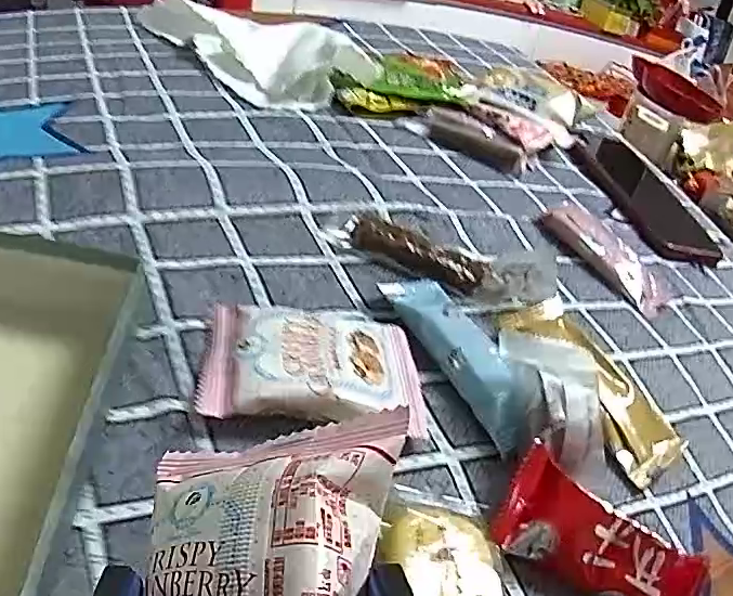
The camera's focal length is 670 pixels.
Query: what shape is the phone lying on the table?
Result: flat rounded rectangle
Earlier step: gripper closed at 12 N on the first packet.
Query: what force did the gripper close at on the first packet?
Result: 12 N
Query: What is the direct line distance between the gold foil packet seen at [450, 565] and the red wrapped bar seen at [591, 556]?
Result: About 5.2 cm.
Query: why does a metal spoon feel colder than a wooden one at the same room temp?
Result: Metal conducts heat away from your hand faster than wood does.
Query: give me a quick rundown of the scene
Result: A table with a grey and white checked cloth is covered in individually wrapped snacks in pink, blue, gold, red and brown. There's an open box or tray at the left edge and a phone on the right. More packets and a crumpled white bag or sheet sit toward the back.
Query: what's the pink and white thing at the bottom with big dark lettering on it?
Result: It's a wrapped snack packet with cranberry printed on it.
